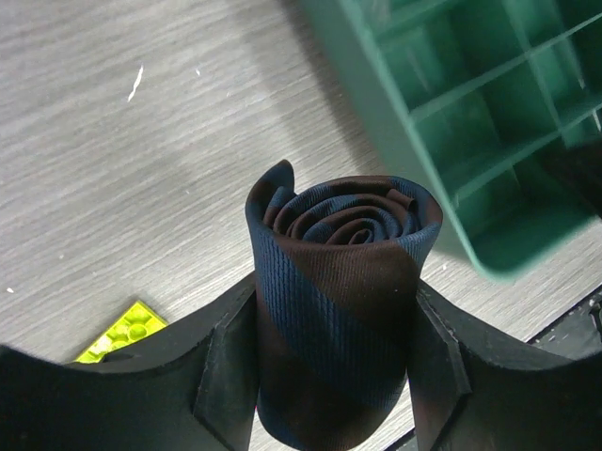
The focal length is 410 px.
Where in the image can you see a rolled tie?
(340, 272)

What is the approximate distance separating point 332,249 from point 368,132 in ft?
0.830

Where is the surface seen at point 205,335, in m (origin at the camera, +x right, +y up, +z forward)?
(-0.019, -0.023, 0.086)

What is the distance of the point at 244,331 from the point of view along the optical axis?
0.104 metres

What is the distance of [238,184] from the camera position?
0.314m

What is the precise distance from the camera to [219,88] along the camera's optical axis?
0.993ft

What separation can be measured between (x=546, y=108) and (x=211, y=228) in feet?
0.899

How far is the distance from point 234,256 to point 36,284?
0.430ft

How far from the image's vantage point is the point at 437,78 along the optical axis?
0.339 meters

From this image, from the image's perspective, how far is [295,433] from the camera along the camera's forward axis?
4.62 inches

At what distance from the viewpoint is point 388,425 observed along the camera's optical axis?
377 millimetres

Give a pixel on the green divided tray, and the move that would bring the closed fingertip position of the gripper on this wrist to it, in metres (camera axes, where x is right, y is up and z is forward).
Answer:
[505, 94], offset (0.159, 0.128, 0.174)

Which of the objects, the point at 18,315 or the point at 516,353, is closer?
the point at 516,353

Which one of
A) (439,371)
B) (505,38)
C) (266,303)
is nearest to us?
(439,371)

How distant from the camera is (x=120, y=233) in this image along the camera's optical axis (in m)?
0.297

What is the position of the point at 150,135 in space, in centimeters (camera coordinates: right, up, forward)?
(-10.5, 6.3, 29.5)

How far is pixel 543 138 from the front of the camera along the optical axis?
29.6 centimetres

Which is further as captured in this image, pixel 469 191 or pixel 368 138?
pixel 368 138

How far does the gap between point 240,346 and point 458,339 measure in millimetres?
51
